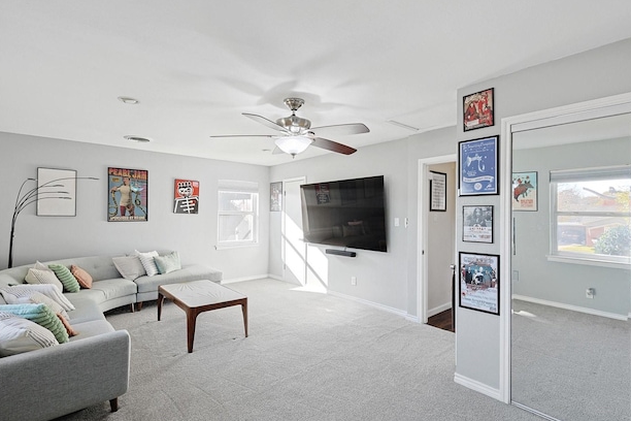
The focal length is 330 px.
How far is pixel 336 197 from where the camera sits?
5089 mm

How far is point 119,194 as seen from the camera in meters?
5.06

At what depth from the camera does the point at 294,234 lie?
247 inches

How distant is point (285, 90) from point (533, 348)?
2.73 metres

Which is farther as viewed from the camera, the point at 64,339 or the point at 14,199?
the point at 14,199

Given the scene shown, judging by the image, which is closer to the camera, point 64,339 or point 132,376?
point 64,339

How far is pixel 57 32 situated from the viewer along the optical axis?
1.85 meters

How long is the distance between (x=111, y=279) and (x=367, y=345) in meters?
3.67

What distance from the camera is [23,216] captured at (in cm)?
433

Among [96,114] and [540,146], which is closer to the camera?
[540,146]

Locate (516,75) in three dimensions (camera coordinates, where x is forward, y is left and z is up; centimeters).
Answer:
(238, -145, 97)

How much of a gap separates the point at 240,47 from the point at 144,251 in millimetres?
4352

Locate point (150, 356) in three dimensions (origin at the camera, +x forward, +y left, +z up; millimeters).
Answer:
(3120, 1590, -1404)

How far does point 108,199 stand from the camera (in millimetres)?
4974

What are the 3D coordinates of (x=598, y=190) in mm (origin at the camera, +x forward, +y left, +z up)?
(2132, -1842, 130)

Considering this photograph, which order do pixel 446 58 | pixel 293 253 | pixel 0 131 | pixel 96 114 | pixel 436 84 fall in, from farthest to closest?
pixel 293 253 > pixel 0 131 > pixel 96 114 > pixel 436 84 > pixel 446 58

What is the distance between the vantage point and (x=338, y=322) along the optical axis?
4122mm

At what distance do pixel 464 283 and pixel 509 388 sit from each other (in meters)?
0.79

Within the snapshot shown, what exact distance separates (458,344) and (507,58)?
2.17 metres

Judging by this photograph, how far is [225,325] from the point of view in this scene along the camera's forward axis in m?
3.97

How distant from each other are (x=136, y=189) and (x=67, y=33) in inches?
147

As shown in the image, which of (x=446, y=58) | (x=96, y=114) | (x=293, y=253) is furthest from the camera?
(x=293, y=253)

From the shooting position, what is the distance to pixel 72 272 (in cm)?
406
